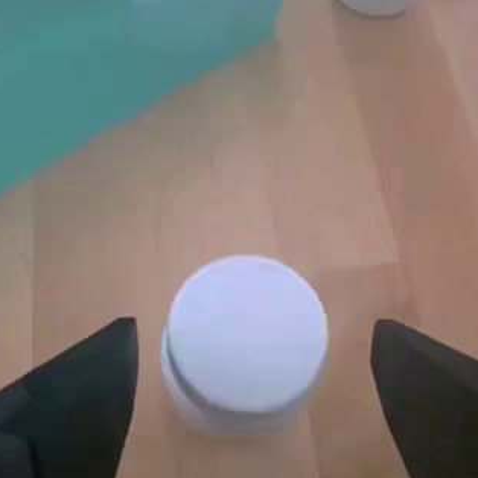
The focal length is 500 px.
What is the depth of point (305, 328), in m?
0.11
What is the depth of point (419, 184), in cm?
20.6
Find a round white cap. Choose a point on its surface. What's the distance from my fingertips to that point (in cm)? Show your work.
Where the fingertips would meet: pixel (256, 357), depth ≈ 10.9 cm
Round white cap: pixel (248, 325), depth ≈ 10.6 cm
Forward = object depth − fingertip depth = 10.6 − 10.9 = -0.3 cm
Right of the fingertips ≈ -0.2 cm
Down from the fingertips ≈ -0.7 cm
Total distance = √(forward² + right² + down²) = √((-0.3)² + (-0.2)² + (-0.7)²) = 0.8 cm
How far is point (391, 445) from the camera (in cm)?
16.5
